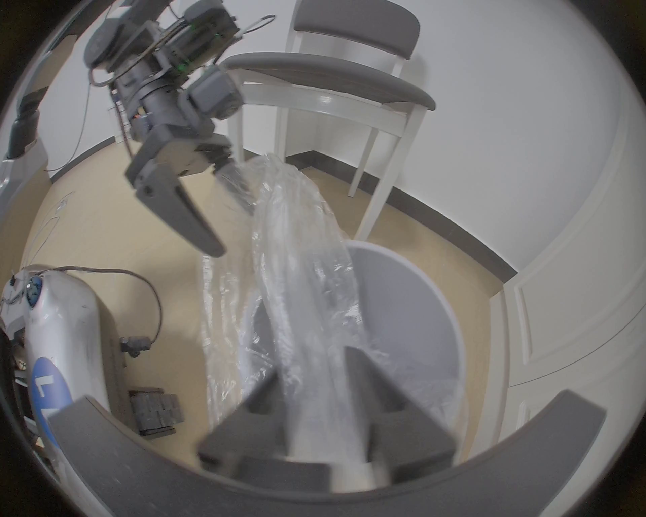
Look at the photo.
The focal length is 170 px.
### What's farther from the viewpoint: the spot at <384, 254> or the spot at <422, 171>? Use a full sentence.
In terms of distance to the camera, between the spot at <384, 254> and the spot at <422, 171> the larger belongs to the spot at <422, 171>.

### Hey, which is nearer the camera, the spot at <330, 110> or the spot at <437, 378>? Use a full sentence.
Depth-wise, of the spot at <330, 110> and the spot at <437, 378>, the nearer is the spot at <437, 378>.

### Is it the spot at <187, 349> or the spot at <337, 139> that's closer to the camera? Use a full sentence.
Of the spot at <187, 349> and the spot at <337, 139>, nearest the camera position is the spot at <187, 349>.

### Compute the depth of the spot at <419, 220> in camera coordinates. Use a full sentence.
From where the picture was taken, the spot at <419, 220> is about 0.748 m away.

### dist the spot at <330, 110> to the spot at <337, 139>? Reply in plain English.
Straight-line distance, the spot at <330, 110> to the spot at <337, 139>: 0.595 m.

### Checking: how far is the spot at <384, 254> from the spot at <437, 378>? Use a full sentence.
The direct distance between the spot at <384, 254> and the spot at <437, 378> works out to 0.155 m.

